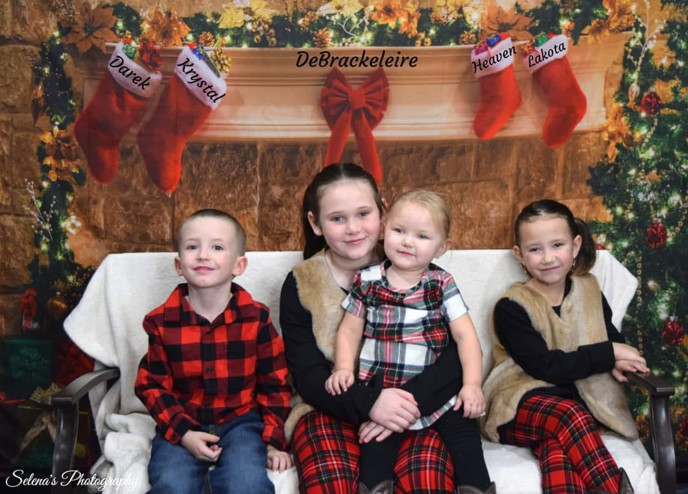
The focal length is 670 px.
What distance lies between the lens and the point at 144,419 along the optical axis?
2.09m

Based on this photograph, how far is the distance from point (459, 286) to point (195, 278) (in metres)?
0.89

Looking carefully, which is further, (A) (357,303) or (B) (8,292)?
(B) (8,292)

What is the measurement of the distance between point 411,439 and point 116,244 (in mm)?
1597

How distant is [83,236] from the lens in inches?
110

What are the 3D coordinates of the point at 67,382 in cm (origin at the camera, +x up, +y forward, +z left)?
(-57, 280, 116)

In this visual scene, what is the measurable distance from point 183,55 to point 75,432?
5.17 feet

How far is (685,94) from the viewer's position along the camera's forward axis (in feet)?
9.17

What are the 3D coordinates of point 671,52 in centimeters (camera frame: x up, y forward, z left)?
(81, 278, -136)

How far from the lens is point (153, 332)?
1899 millimetres

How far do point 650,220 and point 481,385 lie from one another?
1250 millimetres

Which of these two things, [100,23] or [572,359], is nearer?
[572,359]

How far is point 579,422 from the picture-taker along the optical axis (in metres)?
1.84

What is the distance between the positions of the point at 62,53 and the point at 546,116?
78.6 inches

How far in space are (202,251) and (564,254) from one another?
1.11m

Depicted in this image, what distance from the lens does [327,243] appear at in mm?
2113

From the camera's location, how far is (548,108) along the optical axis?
2777mm

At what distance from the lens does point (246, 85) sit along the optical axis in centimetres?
273

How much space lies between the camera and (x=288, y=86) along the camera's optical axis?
2727 millimetres

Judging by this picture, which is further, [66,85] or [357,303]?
[66,85]

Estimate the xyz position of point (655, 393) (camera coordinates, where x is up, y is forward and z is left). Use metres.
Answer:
(-0.40, 1.84, -0.86)
